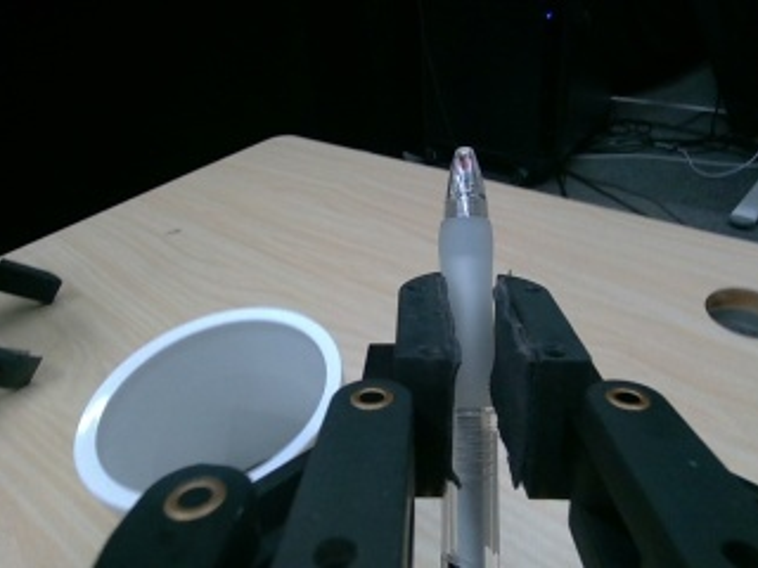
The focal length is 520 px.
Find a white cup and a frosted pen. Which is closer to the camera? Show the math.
White cup: at (216, 396), depth ≈ 21.5 cm
Frosted pen: at (470, 448), depth ≈ 9.4 cm
Depths: 9.4 < 21.5
Answer: frosted pen
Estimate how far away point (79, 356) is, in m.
0.341
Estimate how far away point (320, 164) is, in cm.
56.8
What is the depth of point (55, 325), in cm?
37.1
